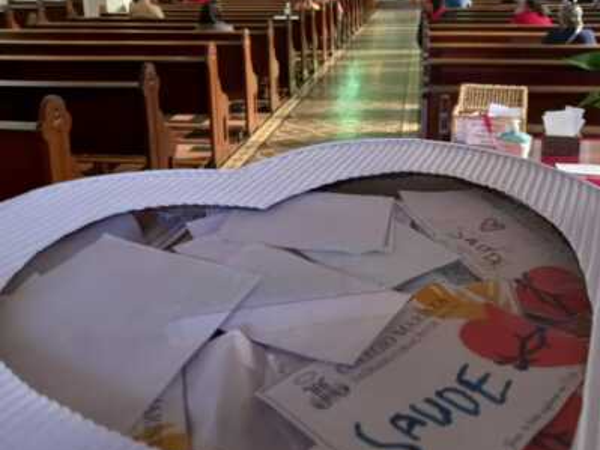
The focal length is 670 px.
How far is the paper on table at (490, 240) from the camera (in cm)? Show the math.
Endpoints: (409, 190), (576, 273)
Real size ~ 27.0 cm
Size in the image = sqrt((576 - 409)**2 + (273 - 190)**2) = 186 px
Depth = focal length * real size / size in the image = 670 * 27.0 / 186 = 97.3 cm
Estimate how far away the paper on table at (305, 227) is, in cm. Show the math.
Endpoints: (222, 221), (390, 226)
Real size ~ 24.8 cm
Size in the image = sqrt((390 - 222)**2 + (226 - 221)**2) = 168 px
Depth = focal length * real size / size in the image = 670 * 24.8 / 168 = 98.9 cm
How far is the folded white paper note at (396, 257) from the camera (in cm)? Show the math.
Endpoints: (307, 255), (456, 259)
Real size ~ 19.6 cm
Size in the image = sqrt((456 - 307)**2 + (259 - 255)**2) = 149 px
Depth = focal length * real size / size in the image = 670 * 19.6 / 149 = 88.1 cm
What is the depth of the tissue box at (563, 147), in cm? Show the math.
Endpoints: (541, 146), (580, 148)
Real size ~ 16.6 cm
Size in the image = sqrt((580 - 541)**2 + (148 - 146)**2) = 39 px
Depth = focal length * real size / size in the image = 670 * 16.6 / 39 = 285.2 cm
